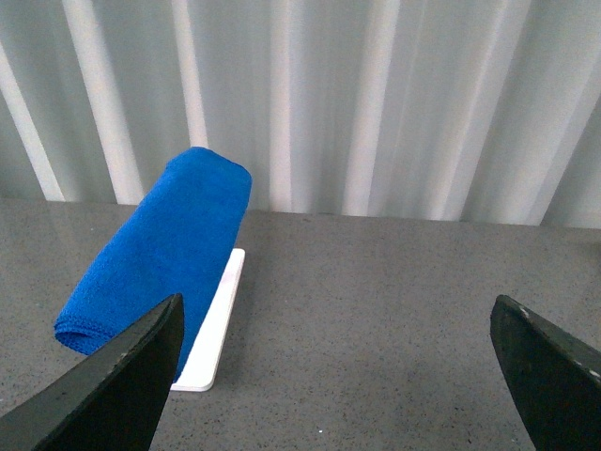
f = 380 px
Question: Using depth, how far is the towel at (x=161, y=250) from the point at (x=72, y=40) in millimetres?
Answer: 428 mm.

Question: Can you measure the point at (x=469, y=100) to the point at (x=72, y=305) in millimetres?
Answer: 598 mm.

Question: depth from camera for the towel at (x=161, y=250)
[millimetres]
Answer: 342 mm.

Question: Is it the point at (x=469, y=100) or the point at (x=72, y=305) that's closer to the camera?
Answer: The point at (x=72, y=305).

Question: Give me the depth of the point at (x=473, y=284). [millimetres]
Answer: 548 mm.

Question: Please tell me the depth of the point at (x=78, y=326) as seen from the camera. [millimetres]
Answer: 258 mm.

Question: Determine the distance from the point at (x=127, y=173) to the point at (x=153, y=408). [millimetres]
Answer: 664 mm.

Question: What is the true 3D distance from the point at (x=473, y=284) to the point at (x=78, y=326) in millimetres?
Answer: 501 mm.

